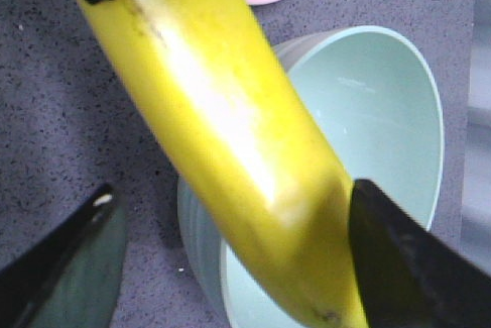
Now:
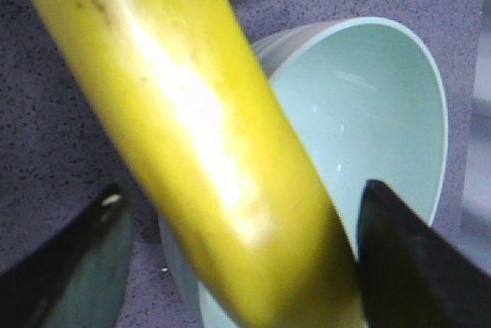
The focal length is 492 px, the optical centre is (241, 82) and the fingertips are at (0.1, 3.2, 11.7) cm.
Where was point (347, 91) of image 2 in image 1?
[348, 96]
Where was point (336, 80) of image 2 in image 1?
[337, 86]
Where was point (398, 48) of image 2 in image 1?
[395, 56]
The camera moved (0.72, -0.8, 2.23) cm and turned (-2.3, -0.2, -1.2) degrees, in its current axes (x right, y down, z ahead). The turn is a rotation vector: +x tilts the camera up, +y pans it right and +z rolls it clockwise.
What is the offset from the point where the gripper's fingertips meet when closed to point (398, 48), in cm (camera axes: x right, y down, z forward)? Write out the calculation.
Match in image 1: (395, 56)
Lens distortion: small
Without the rotation = (395, 56) rotated by (2.3, 0.2, 1.2) degrees = (398, 39)
Shift in y = 39 - 48 = -9 px, too small to triangulate
Depth by eye: about 28.9 cm
Right of the camera = (x - centre x) * depth / focal length = (398 - 241) * 28.9 / 492 = 9.2 cm
Down from the camera = (y - centre y) * depth / focal length = (48 - 82) * 28.9 / 492 = -2.0 cm
From the fingertips = (right, down, depth) - fingertips = (9.2, -2.0, 28.9) - (0.1, 3.2, 11.7) = (9.1, -5.2, 17.2) cm
Between the fingers? no
